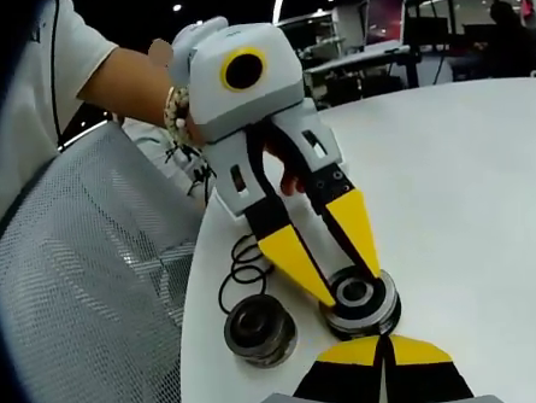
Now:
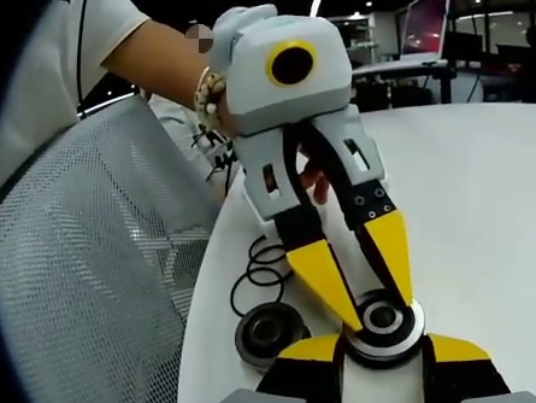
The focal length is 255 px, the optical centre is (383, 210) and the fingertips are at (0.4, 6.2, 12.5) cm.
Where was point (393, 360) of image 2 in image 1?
[367, 330]
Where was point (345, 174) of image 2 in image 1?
[305, 163]
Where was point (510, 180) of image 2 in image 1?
[478, 153]
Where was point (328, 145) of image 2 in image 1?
[288, 139]
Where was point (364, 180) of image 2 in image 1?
[322, 165]
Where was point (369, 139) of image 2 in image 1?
[325, 128]
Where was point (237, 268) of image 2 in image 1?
[222, 270]
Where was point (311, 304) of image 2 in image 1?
[291, 292]
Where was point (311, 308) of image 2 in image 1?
[292, 295]
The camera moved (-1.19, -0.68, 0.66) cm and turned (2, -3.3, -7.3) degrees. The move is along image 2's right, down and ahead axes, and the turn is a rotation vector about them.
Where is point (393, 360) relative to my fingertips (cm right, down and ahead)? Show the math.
Same point in image 1: (367, 330)
Lens distortion: too large to triangulate
Depth ~ 10.9 cm
Right of the camera ~ 0.5 cm
Down from the camera ~ 7.3 cm
From the fingertips = (right, down, depth) - fingertips = (0.5, 7.3, 10.9) - (0.4, 6.2, 12.5) = (0.1, 1.1, -1.6) cm
Between the fingers? maybe
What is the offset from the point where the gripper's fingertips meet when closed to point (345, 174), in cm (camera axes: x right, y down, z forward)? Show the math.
Same point in image 1: (305, 163)
Lens distortion: too large to triangulate
Depth ~ 13.8 cm
Right of the camera = (x - centre x) * depth / focal length = (345 - 383) * 13.8 / 255 = -2.1 cm
Down from the camera = (y - centre y) * depth / focal length = (174 - 210) * 13.8 / 255 = -1.9 cm
From the fingertips = (right, down, depth) - fingertips = (-2.1, -1.9, 13.8) - (0.4, 6.2, 12.5) = (-2.5, -8.1, 1.3) cm
Between the fingers? no
